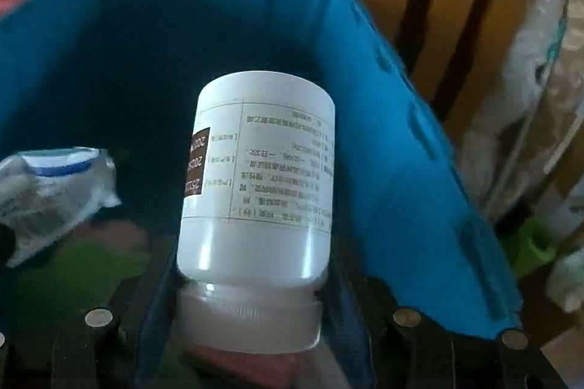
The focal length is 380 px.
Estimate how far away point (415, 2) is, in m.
0.625
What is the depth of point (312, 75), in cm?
55.1
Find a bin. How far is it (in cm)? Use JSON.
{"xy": [419, 145], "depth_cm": 24.9}
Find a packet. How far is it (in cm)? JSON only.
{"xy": [17, 200], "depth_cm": 12.5}
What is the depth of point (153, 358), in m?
0.076
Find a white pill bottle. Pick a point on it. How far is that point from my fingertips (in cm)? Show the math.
Where the fingertips would meet: at (257, 250), depth ≈ 12.9 cm
White pill bottle: at (261, 182), depth ≈ 9.4 cm
Ahead = object depth − fingertip depth = 9.4 − 12.9 = -3.5 cm
Right of the fingertips ≈ 0.1 cm
Down from the fingertips ≈ -2.8 cm
Distance = √(ahead² + right² + down²) = √((-3.5)² + 0.1² + (-2.8)²) = 4.5 cm
